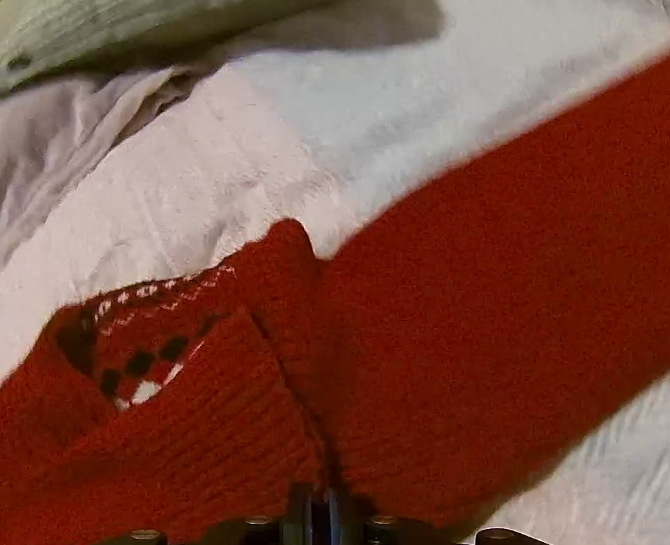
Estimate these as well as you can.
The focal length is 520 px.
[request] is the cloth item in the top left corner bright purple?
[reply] no, it's a pale greenish color.
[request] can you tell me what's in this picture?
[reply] a red knitted garment with a black and white pattern showing at one spot is lying on pale, rumpled fabric, with a greenish cloth item in the top left corner and the gripper at the bottom edge.
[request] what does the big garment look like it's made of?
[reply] ribbed knit fabric, maybe wool
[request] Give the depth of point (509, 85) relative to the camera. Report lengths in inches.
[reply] 9.4 inches
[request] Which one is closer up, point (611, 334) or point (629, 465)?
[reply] point (629, 465)
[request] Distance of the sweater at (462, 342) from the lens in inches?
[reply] 6.6 inches
